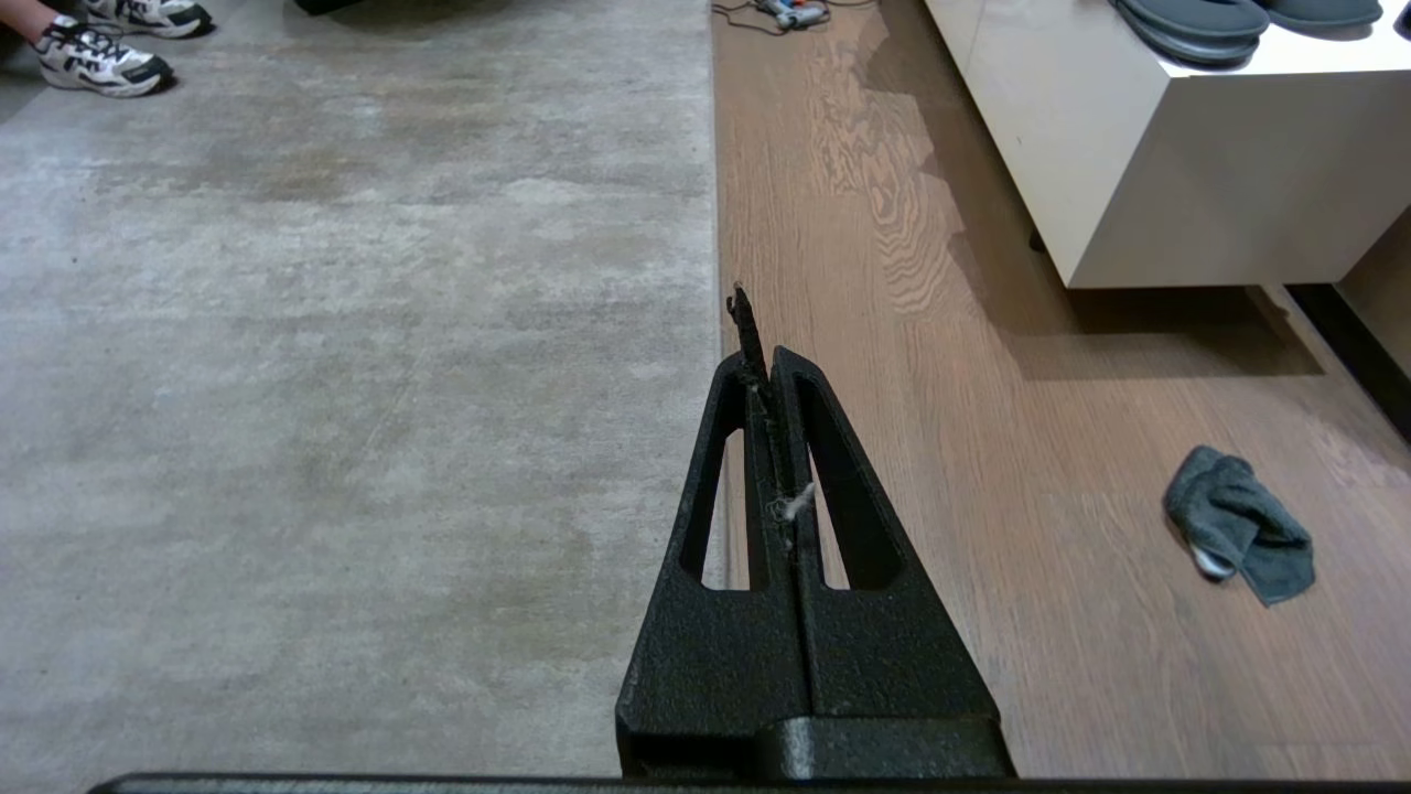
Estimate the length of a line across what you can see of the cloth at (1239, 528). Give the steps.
Actual size ≈ 11.2 cm
Edge pixels: (1197, 564), (1274, 499)
Size in the image = √((1274 − 1197)² + (564 − 499)²) = 101 px
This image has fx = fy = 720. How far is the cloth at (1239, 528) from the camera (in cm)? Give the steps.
Distance = focal length × actual size / size in the image = 720 × 11.2 / 101 = 79.8 cm
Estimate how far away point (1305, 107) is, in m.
0.755
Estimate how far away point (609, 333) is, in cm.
105.8
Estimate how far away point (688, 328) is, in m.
1.061
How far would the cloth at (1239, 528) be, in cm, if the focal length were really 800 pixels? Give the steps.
Distance = focal length × actual size / size in the image = 800 × 11.2 / 101 = 88.7 cm
